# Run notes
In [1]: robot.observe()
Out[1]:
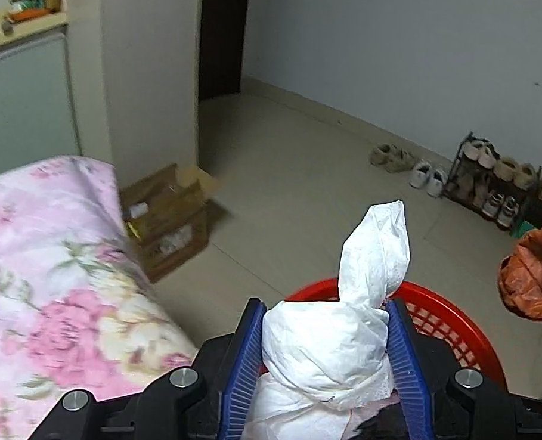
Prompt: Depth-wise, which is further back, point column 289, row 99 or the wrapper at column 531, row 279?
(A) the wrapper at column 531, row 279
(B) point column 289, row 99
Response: (B) point column 289, row 99

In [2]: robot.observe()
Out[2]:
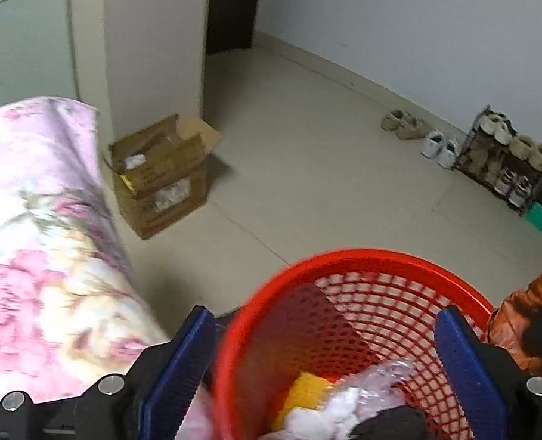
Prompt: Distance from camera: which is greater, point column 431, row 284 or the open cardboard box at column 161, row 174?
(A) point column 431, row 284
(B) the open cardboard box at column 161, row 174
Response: (B) the open cardboard box at column 161, row 174

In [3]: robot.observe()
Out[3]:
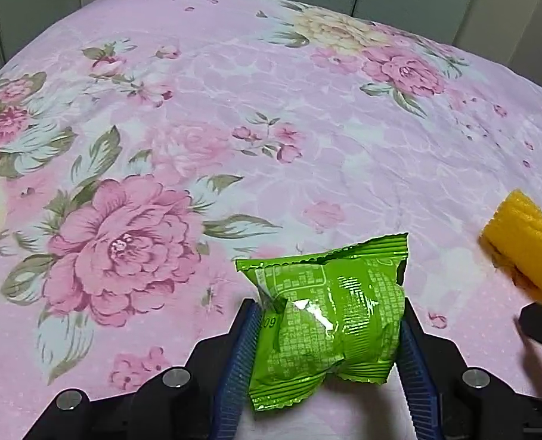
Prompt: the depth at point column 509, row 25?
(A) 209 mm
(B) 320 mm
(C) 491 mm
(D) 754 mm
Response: (D) 754 mm

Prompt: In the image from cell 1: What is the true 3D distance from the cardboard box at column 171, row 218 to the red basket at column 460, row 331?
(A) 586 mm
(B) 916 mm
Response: (B) 916 mm

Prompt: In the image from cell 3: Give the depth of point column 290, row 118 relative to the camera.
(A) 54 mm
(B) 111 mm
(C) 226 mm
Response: (C) 226 mm

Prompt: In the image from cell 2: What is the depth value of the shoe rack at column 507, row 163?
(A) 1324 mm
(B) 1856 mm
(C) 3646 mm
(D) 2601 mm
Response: (A) 1324 mm

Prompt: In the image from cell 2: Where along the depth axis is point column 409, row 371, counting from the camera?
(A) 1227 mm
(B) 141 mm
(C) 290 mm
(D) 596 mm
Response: (C) 290 mm

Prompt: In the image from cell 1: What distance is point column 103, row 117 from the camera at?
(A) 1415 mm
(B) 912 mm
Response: (B) 912 mm

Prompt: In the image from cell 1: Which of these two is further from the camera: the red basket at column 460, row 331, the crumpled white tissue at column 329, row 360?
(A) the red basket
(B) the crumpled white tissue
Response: (A) the red basket

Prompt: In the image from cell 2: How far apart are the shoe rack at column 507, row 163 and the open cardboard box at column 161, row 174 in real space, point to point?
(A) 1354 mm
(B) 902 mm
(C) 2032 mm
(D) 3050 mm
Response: (A) 1354 mm

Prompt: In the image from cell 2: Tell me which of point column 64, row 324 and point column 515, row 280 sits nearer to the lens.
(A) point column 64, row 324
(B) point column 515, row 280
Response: (A) point column 64, row 324

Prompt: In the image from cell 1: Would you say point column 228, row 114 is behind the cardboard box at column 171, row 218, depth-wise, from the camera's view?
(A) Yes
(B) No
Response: (A) Yes

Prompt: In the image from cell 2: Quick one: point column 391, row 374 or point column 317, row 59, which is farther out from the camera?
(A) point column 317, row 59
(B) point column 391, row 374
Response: (A) point column 317, row 59

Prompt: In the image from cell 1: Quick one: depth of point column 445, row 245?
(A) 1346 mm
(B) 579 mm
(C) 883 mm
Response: (A) 1346 mm

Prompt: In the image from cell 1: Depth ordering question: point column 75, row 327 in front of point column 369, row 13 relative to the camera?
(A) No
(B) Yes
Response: (B) Yes

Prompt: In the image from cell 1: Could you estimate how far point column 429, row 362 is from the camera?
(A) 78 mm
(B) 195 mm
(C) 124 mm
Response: (A) 78 mm

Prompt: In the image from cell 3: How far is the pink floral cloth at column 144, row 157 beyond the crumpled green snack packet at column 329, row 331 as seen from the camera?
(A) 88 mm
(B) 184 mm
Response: (A) 88 mm

